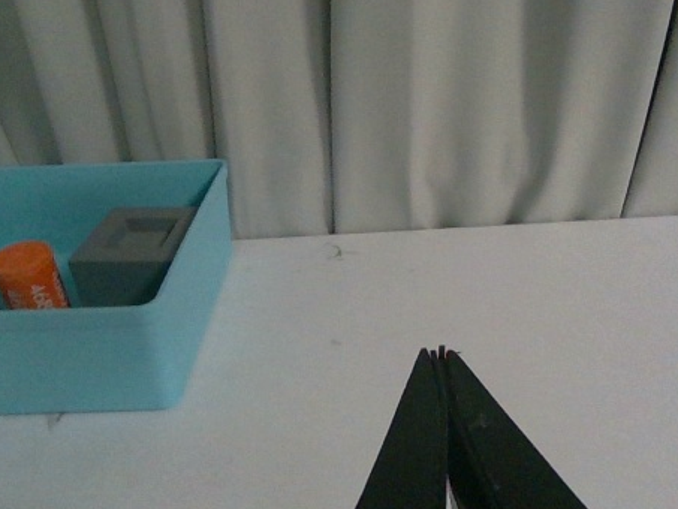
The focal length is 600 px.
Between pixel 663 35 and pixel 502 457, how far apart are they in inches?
21.70

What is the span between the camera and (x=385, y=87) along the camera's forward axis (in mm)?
539

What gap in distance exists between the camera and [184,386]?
1.514 feet

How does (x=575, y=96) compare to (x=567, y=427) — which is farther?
(x=575, y=96)

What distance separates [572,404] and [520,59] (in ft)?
1.02

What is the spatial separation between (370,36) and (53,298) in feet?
1.13

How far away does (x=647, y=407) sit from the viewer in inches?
16.81

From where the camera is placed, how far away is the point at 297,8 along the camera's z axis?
20.25 inches

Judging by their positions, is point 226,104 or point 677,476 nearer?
point 677,476

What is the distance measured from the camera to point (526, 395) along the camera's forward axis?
1.455 feet

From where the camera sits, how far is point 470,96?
1.828 feet

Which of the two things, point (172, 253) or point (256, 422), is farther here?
point (172, 253)

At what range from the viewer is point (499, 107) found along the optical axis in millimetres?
565

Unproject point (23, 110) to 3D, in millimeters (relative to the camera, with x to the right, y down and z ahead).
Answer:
(-304, -140, 580)

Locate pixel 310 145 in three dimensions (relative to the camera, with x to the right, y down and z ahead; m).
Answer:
(-0.028, -0.109, 0.593)

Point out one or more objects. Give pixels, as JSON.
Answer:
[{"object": "box", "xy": [51, 348]}]

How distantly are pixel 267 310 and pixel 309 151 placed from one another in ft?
0.54

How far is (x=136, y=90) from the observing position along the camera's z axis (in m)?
0.55
